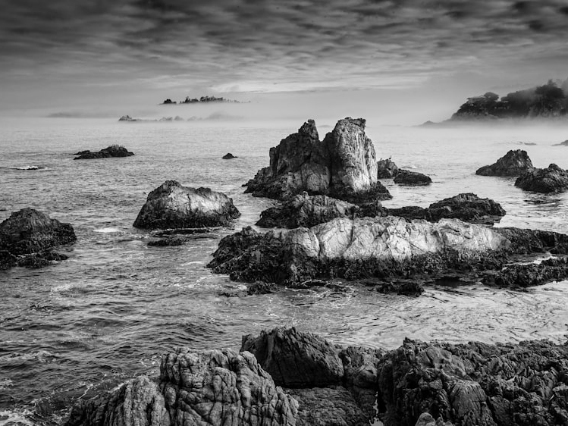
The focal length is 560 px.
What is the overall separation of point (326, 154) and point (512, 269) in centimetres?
3414

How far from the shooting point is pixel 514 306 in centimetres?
2888

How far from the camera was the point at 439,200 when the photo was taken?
196ft

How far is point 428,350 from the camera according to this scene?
60.9ft

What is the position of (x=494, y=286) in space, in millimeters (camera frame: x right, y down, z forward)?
(12032, 4191, 32052)

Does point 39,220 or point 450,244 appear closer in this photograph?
point 450,244

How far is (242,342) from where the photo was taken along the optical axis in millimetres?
22543

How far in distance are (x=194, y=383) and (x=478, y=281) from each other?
22.5 metres

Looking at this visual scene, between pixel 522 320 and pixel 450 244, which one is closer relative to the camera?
pixel 522 320

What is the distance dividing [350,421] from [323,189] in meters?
47.1

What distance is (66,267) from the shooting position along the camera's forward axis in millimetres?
36886

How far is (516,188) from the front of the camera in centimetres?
7080

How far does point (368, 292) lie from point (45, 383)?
1687cm

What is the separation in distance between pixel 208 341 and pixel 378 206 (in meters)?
28.5

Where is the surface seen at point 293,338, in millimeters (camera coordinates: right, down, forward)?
(357, 4512, 20278)

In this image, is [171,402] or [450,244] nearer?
[171,402]

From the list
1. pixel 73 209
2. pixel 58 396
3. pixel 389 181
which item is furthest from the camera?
pixel 389 181

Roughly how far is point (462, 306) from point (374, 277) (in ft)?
19.5

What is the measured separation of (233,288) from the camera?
3235cm

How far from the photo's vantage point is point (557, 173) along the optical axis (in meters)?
70.4

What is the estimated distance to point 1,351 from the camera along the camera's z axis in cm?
2432

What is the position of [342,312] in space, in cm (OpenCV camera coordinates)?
(294, 502, 2836)

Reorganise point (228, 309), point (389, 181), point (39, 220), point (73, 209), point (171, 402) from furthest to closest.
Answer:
point (389, 181), point (73, 209), point (39, 220), point (228, 309), point (171, 402)
